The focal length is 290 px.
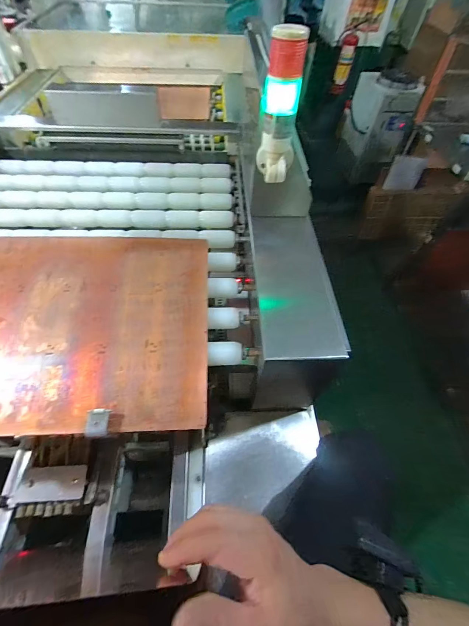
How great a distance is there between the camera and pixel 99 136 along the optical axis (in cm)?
90.3

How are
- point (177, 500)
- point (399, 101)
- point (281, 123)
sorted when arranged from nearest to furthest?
point (281, 123), point (177, 500), point (399, 101)

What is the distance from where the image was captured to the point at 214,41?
120.9 cm

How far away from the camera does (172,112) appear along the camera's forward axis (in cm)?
133.7

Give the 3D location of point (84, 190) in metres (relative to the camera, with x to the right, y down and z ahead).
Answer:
(-0.427, -0.348, 0.822)

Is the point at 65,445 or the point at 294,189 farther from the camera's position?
the point at 294,189

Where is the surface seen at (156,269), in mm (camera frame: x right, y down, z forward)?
(-166, -92, 618)

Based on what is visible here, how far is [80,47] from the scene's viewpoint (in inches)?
47.41

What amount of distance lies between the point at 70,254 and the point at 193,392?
0.386 meters

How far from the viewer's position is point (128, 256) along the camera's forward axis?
0.621 metres

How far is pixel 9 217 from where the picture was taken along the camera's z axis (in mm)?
755

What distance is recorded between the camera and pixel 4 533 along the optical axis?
528 mm

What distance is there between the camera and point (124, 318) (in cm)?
54.7

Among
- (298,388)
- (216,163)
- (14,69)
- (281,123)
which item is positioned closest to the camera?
(281,123)

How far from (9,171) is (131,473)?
0.935 metres

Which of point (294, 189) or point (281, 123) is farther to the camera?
point (294, 189)

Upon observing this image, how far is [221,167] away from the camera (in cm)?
91.1

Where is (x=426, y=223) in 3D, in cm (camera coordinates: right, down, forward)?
(112.2, -52.2, 168.9)

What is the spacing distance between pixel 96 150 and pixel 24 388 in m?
0.786

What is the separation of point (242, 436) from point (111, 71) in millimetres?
1554

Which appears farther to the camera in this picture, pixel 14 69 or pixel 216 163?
pixel 14 69

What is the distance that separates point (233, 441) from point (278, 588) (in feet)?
1.458

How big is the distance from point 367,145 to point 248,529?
2.577 m
